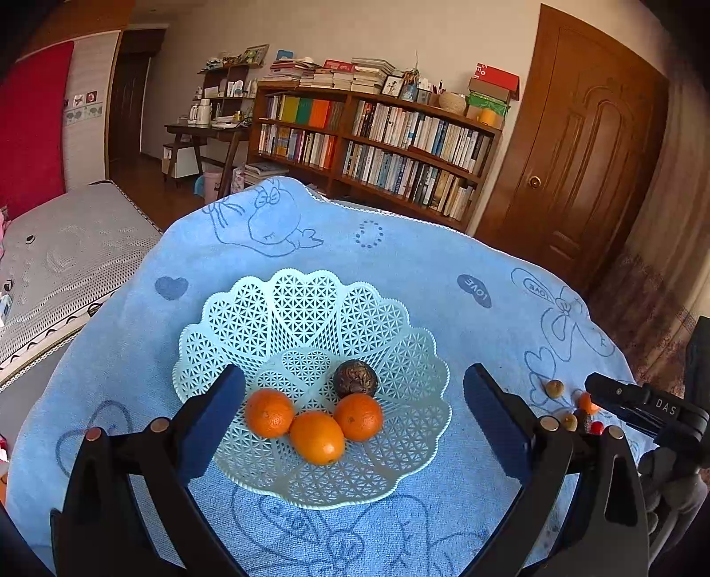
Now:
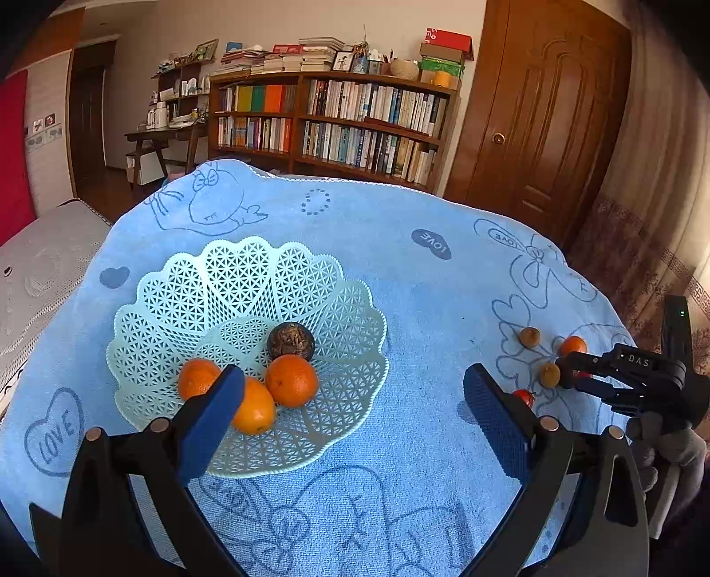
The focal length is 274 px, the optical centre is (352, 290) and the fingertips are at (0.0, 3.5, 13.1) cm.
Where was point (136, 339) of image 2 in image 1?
[200, 360]
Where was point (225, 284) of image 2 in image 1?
[290, 313]
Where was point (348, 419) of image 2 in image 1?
[414, 456]
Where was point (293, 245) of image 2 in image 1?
[363, 285]
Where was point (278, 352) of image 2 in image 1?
[345, 388]
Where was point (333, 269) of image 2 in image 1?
[400, 314]
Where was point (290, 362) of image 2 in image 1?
[361, 401]
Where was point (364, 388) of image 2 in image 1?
[427, 430]
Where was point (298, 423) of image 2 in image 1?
[362, 456]
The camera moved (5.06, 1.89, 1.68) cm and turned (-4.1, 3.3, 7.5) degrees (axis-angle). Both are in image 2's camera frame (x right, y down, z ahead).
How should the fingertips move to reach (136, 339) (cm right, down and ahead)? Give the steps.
Same point in image 1: (200, 360)
Lens distortion: too large to triangulate
Estimated depth ~ 16.8 cm
Right of the camera ~ -17.4 cm
Down from the camera ~ 3.9 cm
From the fingertips = (right, down, depth) - fingertips = (-17.4, 3.9, 16.8) - (0.0, 3.5, 13.1) = (-17.4, 0.4, 3.7) cm
If I closed now, would that point be between the fingertips? no
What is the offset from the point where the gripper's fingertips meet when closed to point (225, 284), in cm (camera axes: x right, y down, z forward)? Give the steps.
Same point in image 1: (290, 313)
Lens distortion: too large to triangulate
Estimated depth ~ 25.3 cm
Right of the camera ~ -12.7 cm
Down from the camera ~ -0.7 cm
From the fingertips = (right, down, depth) - fingertips = (-12.7, -0.7, 25.3) - (0.0, 3.5, 13.1) = (-12.7, -4.2, 12.2) cm
If I closed now, would that point be between the fingertips? no
